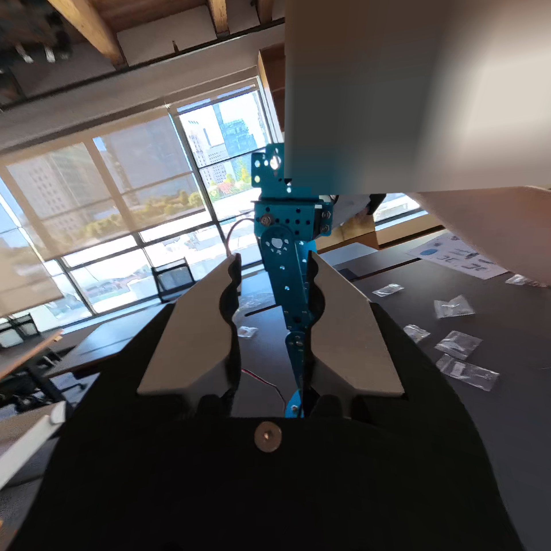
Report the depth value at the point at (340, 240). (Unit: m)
3.282 meters
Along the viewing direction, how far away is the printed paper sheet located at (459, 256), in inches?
25.2 inches
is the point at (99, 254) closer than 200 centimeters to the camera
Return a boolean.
false
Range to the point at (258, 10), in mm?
2607 millimeters
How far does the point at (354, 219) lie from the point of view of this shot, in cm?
319.7 centimeters
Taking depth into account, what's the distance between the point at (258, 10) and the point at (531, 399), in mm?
3937 millimeters
